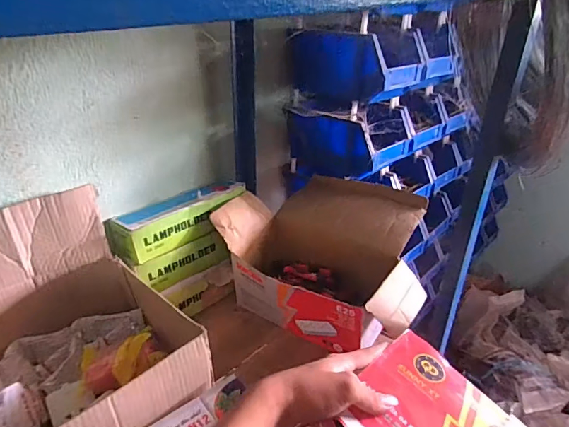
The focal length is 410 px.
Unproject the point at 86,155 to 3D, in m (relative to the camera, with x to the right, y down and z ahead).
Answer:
(-0.312, -0.092, 0.641)

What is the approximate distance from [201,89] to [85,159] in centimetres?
24.0

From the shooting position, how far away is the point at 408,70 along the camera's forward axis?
770mm

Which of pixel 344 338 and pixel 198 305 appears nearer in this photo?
pixel 344 338

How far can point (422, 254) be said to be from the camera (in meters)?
1.109

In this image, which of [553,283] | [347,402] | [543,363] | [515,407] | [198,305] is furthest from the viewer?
[553,283]

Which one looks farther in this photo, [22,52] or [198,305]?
[198,305]

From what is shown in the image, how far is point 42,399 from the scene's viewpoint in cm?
53.0

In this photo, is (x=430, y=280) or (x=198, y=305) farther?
(x=430, y=280)

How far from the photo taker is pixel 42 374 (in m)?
0.572

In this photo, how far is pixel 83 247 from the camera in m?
0.641

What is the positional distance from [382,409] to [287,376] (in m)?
0.106

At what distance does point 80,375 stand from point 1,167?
31.0cm

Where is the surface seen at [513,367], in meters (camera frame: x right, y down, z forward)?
(0.674, 0.455, 1.198)

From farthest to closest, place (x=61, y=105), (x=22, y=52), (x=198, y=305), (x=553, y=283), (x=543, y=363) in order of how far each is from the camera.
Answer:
(x=553, y=283), (x=543, y=363), (x=198, y=305), (x=61, y=105), (x=22, y=52)

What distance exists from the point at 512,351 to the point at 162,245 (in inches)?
47.89

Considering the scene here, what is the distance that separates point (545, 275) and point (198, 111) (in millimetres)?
1528

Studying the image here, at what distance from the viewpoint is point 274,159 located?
0.993 metres

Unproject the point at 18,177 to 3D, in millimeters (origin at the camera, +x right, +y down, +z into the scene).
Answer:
(-383, -52, 586)

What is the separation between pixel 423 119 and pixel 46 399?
0.885m

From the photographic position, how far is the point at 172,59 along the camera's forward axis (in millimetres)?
689

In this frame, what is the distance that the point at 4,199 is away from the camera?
58.0 cm

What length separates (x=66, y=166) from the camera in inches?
24.69
